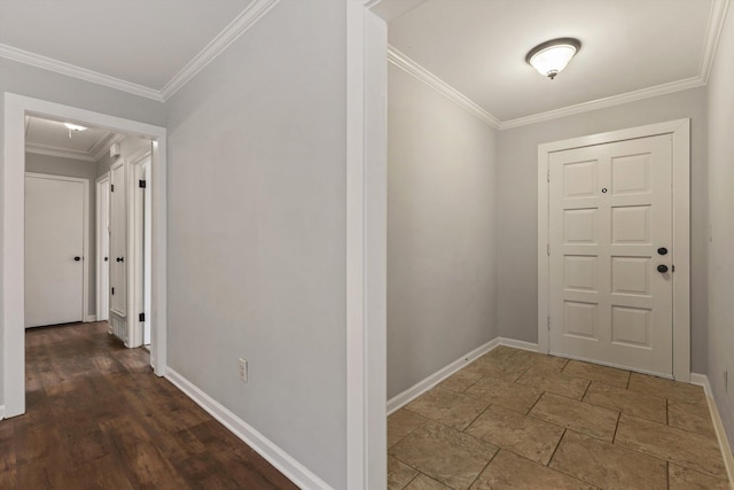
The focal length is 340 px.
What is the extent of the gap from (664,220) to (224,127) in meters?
3.60

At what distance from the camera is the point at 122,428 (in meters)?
2.13

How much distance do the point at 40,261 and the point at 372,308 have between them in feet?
18.5

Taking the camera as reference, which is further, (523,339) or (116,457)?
(523,339)

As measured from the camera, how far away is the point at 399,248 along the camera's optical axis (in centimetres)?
245

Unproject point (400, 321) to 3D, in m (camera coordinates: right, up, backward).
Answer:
(0.25, -0.56, -2.46)

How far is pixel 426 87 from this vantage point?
272 centimetres

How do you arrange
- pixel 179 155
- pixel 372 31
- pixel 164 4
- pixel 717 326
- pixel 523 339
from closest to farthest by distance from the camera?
pixel 372 31 → pixel 164 4 → pixel 717 326 → pixel 179 155 → pixel 523 339

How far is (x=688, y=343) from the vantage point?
2.82 m

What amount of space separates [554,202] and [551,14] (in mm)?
1941

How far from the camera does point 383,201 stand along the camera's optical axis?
1.43 metres

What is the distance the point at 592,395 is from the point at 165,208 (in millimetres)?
3771

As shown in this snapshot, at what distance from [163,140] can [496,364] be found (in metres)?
3.62

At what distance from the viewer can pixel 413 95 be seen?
2.60m

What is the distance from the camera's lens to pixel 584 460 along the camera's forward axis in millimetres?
1827

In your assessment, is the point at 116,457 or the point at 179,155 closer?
the point at 116,457

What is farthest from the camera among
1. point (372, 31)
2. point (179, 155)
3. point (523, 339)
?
point (523, 339)

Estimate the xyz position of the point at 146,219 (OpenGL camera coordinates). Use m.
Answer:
(-2.55, 0.29, -3.91)

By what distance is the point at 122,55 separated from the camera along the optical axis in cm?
235

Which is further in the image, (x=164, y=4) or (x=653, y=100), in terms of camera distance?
(x=653, y=100)

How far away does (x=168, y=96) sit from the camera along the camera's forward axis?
2885 millimetres

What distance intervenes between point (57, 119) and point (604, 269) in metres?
4.72

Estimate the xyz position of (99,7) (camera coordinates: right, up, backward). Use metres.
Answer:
(-1.48, 1.31, -1.88)
